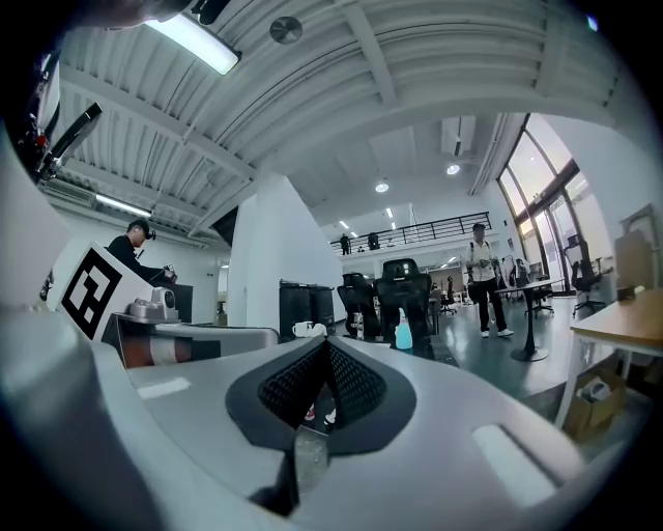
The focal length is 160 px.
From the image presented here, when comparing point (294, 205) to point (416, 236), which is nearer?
point (294, 205)

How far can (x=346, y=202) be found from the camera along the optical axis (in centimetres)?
673.0

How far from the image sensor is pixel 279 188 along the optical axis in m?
1.738

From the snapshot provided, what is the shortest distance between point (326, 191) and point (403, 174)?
316.9cm

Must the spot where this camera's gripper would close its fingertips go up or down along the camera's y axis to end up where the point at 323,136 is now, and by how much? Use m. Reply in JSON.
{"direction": "up", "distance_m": 1.320}

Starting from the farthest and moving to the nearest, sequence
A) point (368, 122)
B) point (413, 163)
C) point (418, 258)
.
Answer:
point (418, 258) > point (413, 163) > point (368, 122)

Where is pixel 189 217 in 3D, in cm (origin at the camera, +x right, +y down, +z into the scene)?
(-321.6, -103.1, 274.9)

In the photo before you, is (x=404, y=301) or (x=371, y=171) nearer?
(x=404, y=301)

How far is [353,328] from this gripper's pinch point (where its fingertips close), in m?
1.940

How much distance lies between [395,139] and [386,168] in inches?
48.77

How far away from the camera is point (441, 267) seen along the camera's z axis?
5.900 m

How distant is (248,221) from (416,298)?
2.380 m

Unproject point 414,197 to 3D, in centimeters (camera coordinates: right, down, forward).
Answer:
(350.8, -274.2, 585.2)

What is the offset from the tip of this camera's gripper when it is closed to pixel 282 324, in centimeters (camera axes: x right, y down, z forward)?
(-55.7, 65.2, 158.7)

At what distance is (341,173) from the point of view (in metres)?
5.404

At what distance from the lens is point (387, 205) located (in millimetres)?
6381

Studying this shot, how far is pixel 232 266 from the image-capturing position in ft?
6.798

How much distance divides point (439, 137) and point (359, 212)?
414.3cm

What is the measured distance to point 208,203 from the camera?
2.466 meters

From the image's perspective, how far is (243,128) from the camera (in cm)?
125.4

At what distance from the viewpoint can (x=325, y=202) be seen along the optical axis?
23.161ft

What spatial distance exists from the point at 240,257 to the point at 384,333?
81.49 inches

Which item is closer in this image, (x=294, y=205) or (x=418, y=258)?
(x=294, y=205)

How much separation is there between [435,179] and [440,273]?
3.889 m

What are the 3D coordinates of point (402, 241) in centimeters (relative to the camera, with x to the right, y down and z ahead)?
(299.6, -91.6, 623.4)

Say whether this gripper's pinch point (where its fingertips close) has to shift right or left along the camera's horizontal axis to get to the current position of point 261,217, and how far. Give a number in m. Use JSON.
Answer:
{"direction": "left", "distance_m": 0.733}

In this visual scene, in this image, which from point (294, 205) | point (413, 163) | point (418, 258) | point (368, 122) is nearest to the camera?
point (368, 122)
